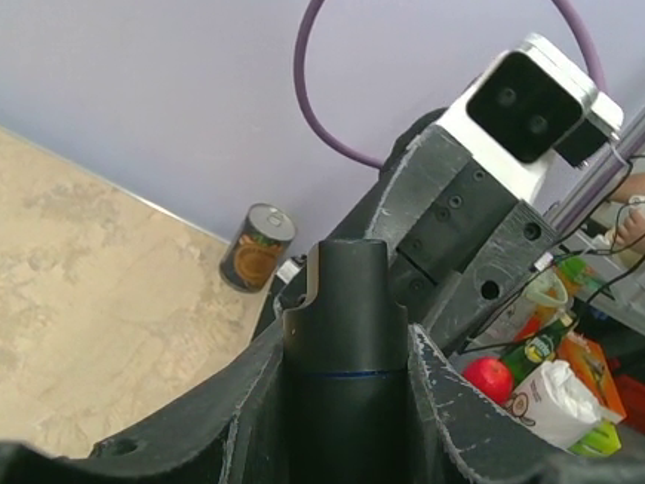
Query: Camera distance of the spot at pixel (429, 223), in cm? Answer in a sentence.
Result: The distance between the lens and the spot at pixel (429, 223) is 24.7 cm.
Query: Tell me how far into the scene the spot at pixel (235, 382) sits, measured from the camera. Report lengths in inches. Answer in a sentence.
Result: The z-distance from the camera to the spot at pixel (235, 382) is 4.0 in.
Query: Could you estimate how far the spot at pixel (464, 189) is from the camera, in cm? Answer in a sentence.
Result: The range from the camera to the spot at pixel (464, 189) is 24.3 cm.
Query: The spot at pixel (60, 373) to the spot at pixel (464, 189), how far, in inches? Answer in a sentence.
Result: From the spot at pixel (60, 373) to the spot at pixel (464, 189) it is 20.7 in.
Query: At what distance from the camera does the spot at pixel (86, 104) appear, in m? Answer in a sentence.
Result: Measured from the camera, the spot at pixel (86, 104) is 0.879 m away.
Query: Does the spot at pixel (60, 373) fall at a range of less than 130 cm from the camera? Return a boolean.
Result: true
